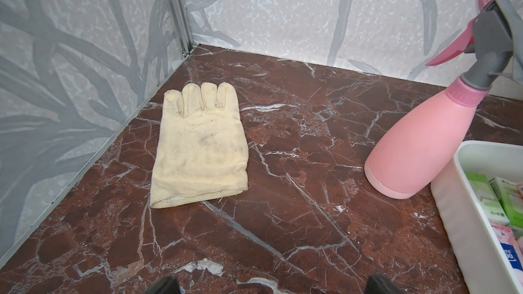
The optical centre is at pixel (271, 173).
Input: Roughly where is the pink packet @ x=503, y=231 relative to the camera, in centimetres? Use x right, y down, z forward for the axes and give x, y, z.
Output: [27.9, 6.6, 23.6]
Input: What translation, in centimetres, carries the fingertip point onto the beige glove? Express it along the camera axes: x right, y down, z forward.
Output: [-10.9, -7.9, 21.1]
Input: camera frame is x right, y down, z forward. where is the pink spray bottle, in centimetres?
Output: [16.9, -2.7, 23.0]
